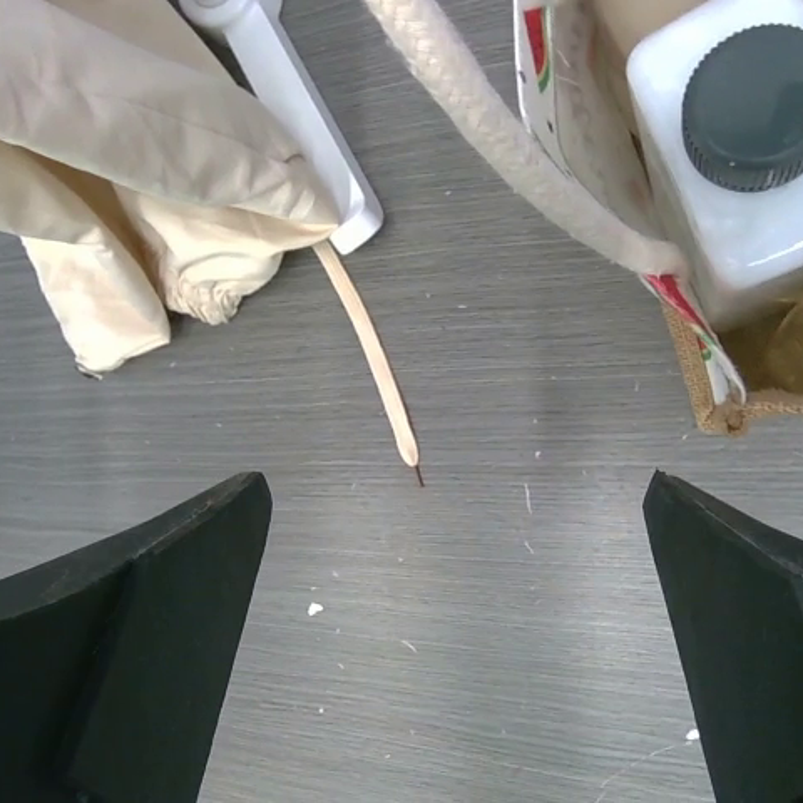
depth of the white bottle seen at (772, 188)	0.163 meters
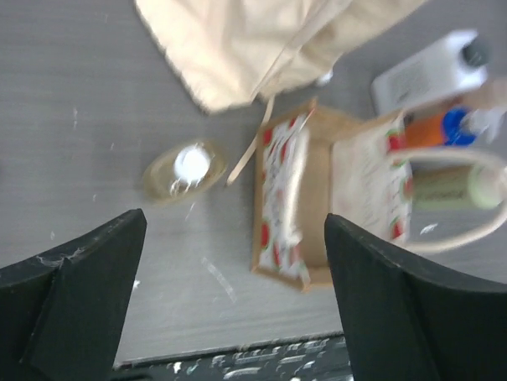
depth of the cream loop handle seen at (457, 154)	0.452 meters
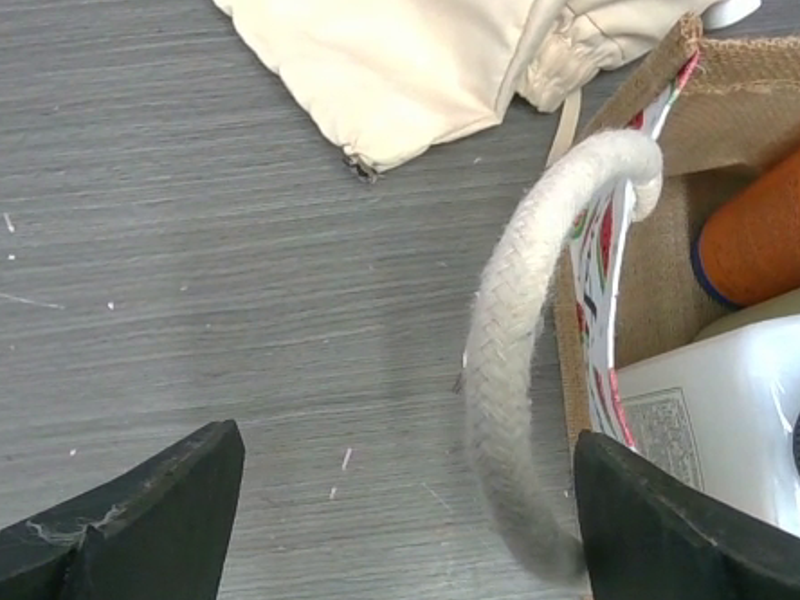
depth of the white bottle seen at (795, 418)	0.183 meters
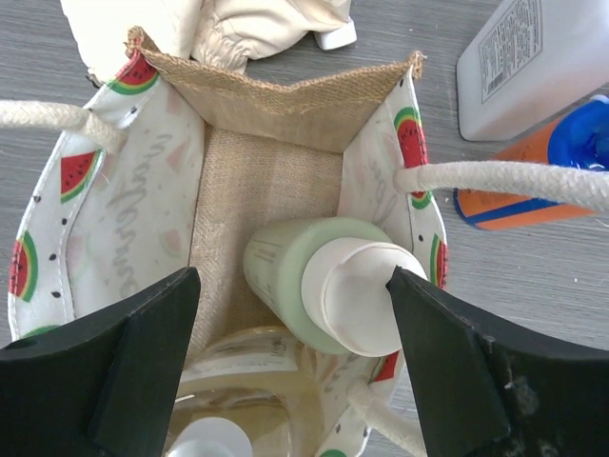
depth of the white bottle seen at (538, 56)	0.209 meters
